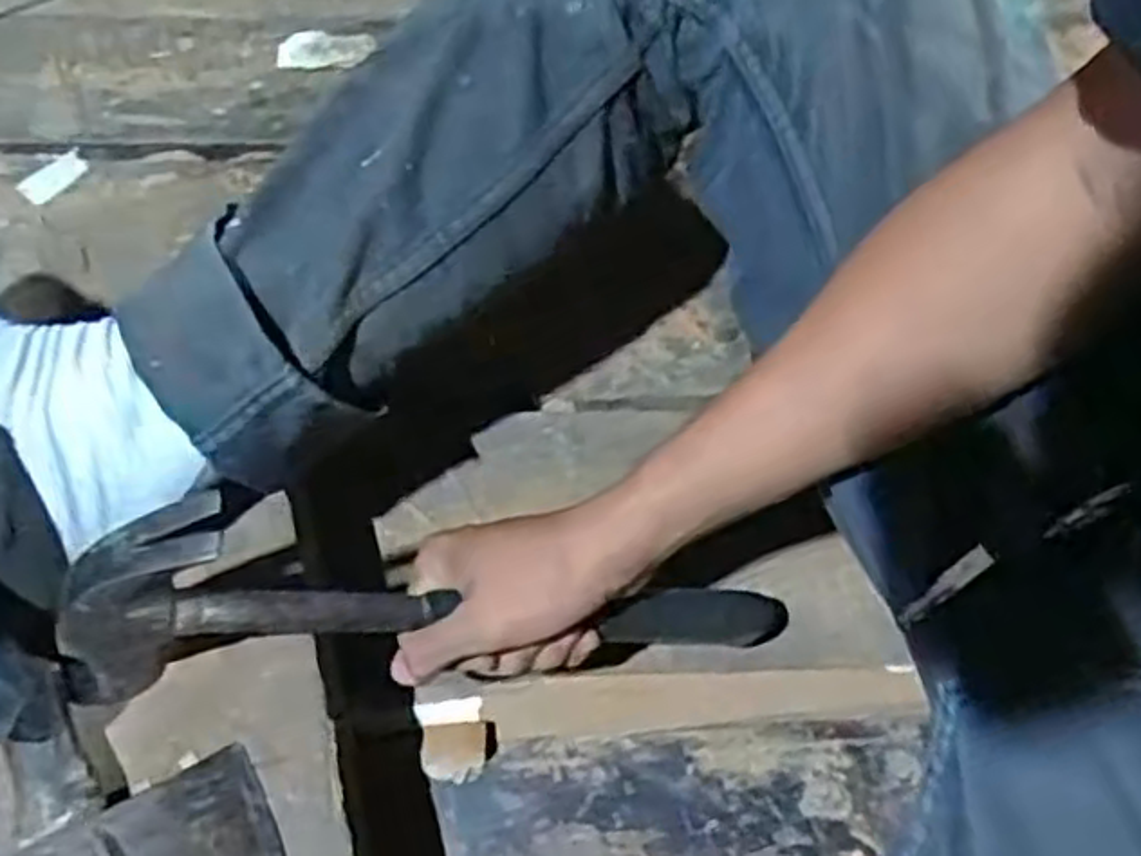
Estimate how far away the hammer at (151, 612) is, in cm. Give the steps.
Opposite edges: (63, 671), (787, 608)
True size parallel to the image plane ≈ 33.3 cm
Size in pixels = √((787 - 63)² + (671 - 608)²) = 727 px
Focal length ≈ 1050 px
Distance from the camera = focal length · true size / size in pixels = 1050 · 33.3 / 727 = 48.1 cm
